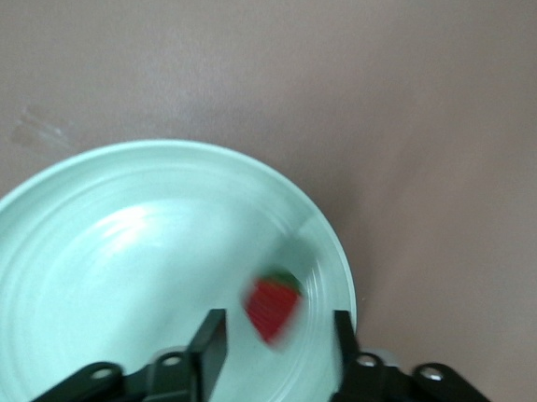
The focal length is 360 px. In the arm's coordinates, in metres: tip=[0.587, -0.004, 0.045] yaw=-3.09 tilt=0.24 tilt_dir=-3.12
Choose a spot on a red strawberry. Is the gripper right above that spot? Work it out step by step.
Red strawberry: at (275, 296)
Spot straight below the gripper: (267, 300)
Offset right in the image ≈ 0.004 m
Offset up in the image ≈ 0.002 m
Image right, in the arm's axes = (cos(yaw), sin(yaw)) = (cos(-3.09), sin(-3.09)) = (-0.999, -0.052)
Image up, in the arm's axes = (-sin(yaw), cos(yaw)) = (0.052, -0.999)
Move = offset right · image right + offset up · image up = 0.004 · (-0.999, -0.052) + 0.002 · (0.052, -0.999) = (-0.004, -0.002) m
New position = tip + move = (0.587, -0.004) + (-0.004, -0.002) = (0.583, -0.006) m
Distance to move = √((-0.004)² + (-0.002)²) = 0.004 m
Lined up (within 0.02 m)? 0.004 < 0.02, so yes
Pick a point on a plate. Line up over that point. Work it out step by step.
Plate: at (134, 237)
Spot straight below the gripper: (267, 300)
Offset right in the image ≈ -0.069 m
Offset up in the image ≈ 0.037 m
Image right, in the arm's axes = (cos(yaw), sin(yaw)) = (cos(-3.09), sin(-3.09)) = (-0.999, -0.052)
Image up, in the arm's axes = (-sin(yaw), cos(yaw)) = (0.052, -0.999)
Move = offset right · image right + offset up · image up = -0.069 · (-0.999, -0.052) + 0.037 · (0.052, -0.999) = (0.071, -0.033) m
New position = tip + move = (0.587, -0.004) + (0.071, -0.033) = (0.658, -0.037) m
Distance to move = √(0.071² + (-0.033)²) = 0.078 m
Lined up already (within 0.02 m)? 0.078 ≥ 0.02, so no
